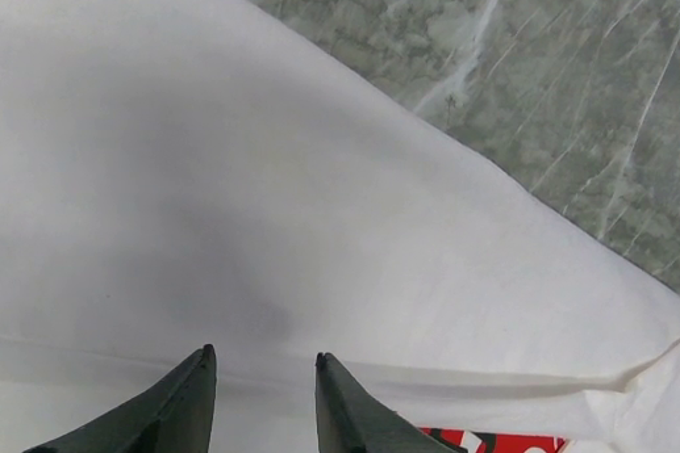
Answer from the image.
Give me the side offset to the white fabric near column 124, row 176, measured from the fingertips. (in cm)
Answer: left 4.0 centimetres
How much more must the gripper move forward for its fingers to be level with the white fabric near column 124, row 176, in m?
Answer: 0.038 metres
